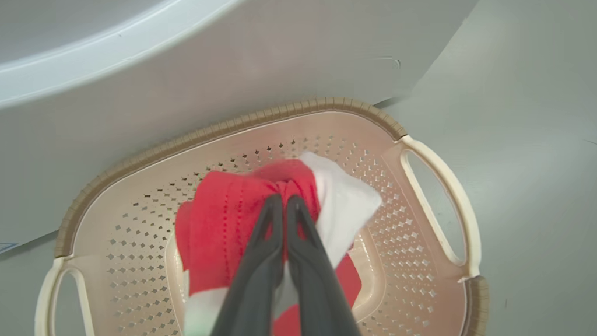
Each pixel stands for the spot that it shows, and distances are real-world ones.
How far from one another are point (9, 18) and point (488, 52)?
537 mm

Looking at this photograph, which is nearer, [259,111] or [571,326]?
[259,111]

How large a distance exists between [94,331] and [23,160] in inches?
5.13

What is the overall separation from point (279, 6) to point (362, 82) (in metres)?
0.159

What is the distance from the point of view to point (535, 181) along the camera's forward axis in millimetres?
372

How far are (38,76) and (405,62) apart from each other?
29.6 cm

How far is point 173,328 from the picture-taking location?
0.280 m

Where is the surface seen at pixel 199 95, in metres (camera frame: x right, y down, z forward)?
(-0.068, -0.049, 0.189)

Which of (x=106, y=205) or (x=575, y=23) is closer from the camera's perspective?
(x=106, y=205)

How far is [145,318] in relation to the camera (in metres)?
0.250

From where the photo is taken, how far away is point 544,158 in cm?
38.2

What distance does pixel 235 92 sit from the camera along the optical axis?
0.206 m

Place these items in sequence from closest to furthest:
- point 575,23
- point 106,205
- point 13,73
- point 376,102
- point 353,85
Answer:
point 13,73, point 106,205, point 353,85, point 376,102, point 575,23

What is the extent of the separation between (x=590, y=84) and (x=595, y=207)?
0.193 metres

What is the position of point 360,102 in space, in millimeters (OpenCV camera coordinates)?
(49, -51, 229)

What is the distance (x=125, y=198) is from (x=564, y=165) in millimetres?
517

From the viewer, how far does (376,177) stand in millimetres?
267

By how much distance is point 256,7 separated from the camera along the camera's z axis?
0.467 feet

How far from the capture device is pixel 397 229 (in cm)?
26.5

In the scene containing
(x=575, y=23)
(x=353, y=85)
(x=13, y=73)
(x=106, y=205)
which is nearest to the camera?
(x=13, y=73)

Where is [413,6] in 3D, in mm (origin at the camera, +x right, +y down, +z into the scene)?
(84, -117, 202)

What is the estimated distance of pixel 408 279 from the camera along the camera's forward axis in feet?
0.858

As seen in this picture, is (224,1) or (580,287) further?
(580,287)
